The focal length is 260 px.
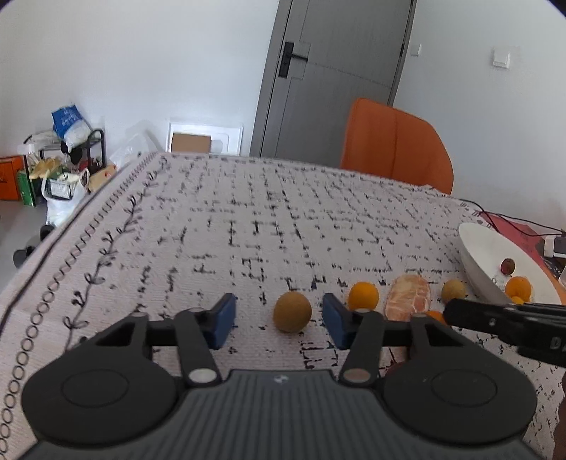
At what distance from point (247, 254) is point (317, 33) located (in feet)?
5.252

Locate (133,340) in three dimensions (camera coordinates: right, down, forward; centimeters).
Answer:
(-4.7, 3.3, 7.1)

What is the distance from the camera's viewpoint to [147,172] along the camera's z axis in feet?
1.062

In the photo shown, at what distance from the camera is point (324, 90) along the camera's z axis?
1442mm

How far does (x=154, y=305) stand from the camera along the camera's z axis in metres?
0.157

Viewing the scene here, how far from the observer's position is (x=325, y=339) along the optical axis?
0.169 metres

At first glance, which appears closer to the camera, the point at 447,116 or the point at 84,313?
the point at 84,313

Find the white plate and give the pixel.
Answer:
[474, 255]

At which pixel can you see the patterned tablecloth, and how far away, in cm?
(248, 226), 25.6 cm

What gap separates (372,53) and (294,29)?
1.739 ft

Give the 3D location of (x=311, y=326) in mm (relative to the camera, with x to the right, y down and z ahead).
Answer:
(21, 63, 176)

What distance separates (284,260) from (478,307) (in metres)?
0.155

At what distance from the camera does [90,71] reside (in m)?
1.084

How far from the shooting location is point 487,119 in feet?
2.657

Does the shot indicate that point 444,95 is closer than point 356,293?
No

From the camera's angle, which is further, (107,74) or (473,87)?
(107,74)

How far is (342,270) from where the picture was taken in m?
0.227

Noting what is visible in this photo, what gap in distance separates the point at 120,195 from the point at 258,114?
1.399m

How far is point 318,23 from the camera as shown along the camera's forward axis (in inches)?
46.47
